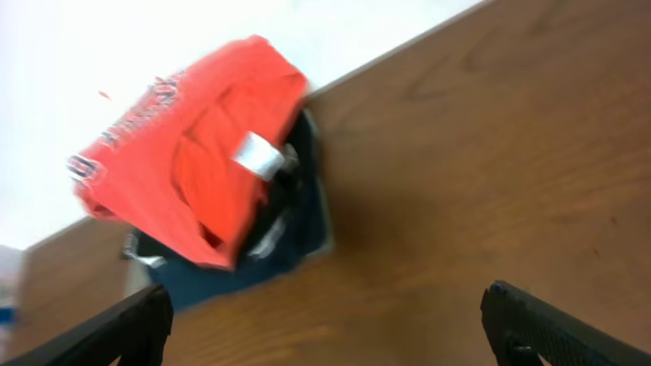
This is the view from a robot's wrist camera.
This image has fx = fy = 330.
Sideways distance, fingertips to the red T-shirt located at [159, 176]?
A: right 6.2 in B: left 6.2 in
Answer:
B
How far does the TCP still need to travel forward to reach the level of the red T-shirt?
A: 1.9 in B: 4.0 in C: 8.2 in
Answer:
C
